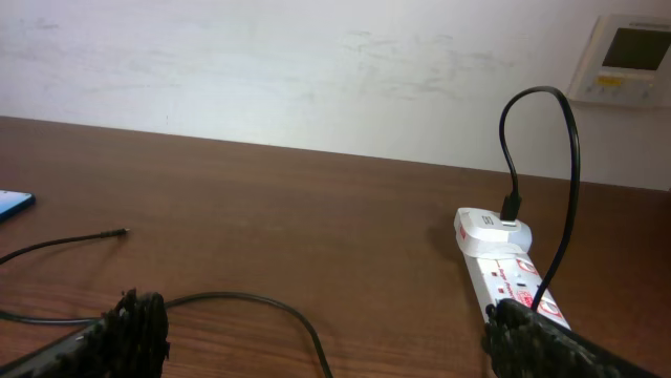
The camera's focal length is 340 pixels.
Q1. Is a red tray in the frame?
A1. no

Q2. I'm trying to figure out how much farther back pixel column 316, row 226 is than the strip at column 507, row 275. Any idea?
A2. 9.3 cm

